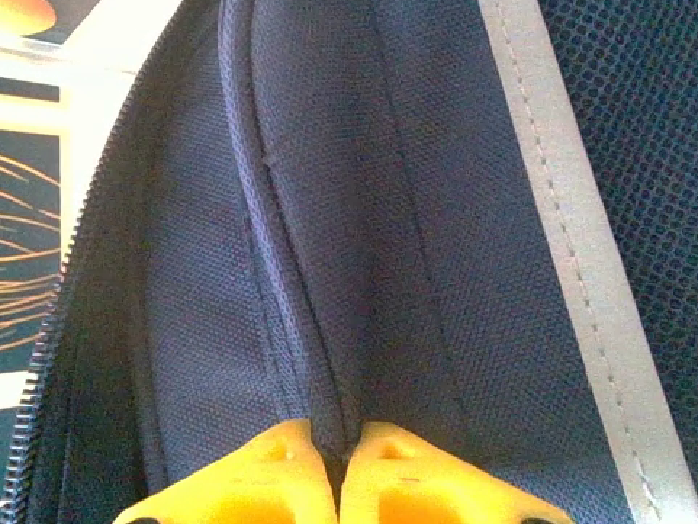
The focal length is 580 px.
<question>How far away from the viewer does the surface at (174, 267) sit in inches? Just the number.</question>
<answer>4.4</answer>
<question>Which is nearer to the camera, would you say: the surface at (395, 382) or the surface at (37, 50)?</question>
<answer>surface at (395, 382)</answer>
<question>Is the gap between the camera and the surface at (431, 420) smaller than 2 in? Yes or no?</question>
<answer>No.</answer>
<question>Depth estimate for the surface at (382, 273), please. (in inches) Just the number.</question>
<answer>4.1</answer>
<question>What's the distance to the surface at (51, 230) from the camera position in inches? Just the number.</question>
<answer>28.7</answer>
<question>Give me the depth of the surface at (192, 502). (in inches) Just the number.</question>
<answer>2.6</answer>
